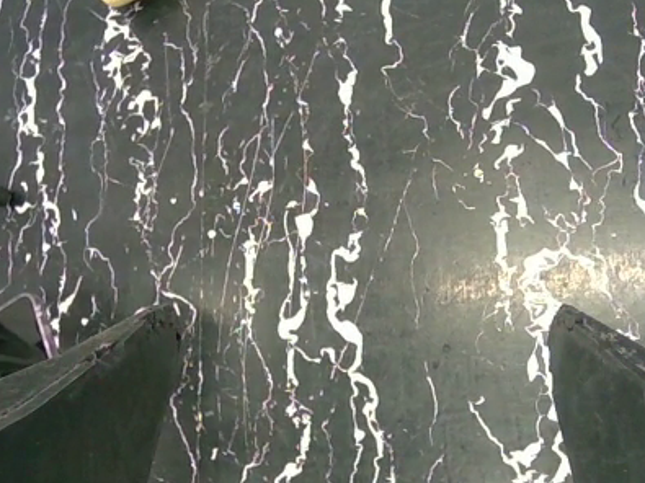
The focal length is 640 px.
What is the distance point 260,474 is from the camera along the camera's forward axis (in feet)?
1.513

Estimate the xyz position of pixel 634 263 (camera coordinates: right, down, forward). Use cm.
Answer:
(19.5, 1.4, 38.8)

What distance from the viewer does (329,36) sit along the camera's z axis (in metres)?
0.506

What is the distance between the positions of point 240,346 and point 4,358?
0.558ft

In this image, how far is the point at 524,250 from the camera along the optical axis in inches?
16.38

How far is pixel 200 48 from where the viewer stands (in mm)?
554

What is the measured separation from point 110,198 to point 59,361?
1.557 feet

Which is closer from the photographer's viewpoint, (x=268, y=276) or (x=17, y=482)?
(x=17, y=482)

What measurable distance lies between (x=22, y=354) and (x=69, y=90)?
24.8 centimetres

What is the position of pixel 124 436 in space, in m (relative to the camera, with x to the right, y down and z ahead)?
(-0.037, 0.036, 0.122)

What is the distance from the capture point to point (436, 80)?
18.22 inches

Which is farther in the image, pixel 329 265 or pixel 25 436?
pixel 329 265

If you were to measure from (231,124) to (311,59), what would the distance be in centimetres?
8.4

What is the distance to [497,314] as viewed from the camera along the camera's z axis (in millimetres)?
416

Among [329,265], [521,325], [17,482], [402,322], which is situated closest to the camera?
[17,482]

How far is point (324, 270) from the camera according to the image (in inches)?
18.52

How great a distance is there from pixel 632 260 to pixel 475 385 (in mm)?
128

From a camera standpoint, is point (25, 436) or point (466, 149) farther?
point (466, 149)

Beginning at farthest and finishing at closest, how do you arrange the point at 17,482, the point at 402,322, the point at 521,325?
the point at 402,322, the point at 521,325, the point at 17,482

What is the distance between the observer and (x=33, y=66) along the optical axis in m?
0.629

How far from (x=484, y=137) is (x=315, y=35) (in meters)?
0.165

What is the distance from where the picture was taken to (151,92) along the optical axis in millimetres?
566

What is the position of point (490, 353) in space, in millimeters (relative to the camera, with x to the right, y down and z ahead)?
(110, 73, 413)
